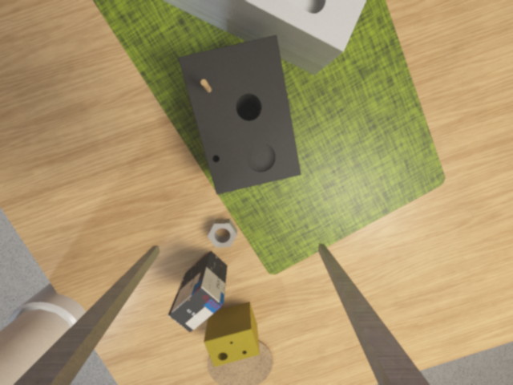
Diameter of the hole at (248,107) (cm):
2.2
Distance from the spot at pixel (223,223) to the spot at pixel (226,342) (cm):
15.0
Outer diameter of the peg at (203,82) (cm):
0.4
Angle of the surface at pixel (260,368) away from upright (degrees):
90
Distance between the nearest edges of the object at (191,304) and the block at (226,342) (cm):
4.3
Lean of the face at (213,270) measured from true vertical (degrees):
0
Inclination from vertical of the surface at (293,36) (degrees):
0
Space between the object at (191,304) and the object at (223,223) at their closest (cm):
1.5
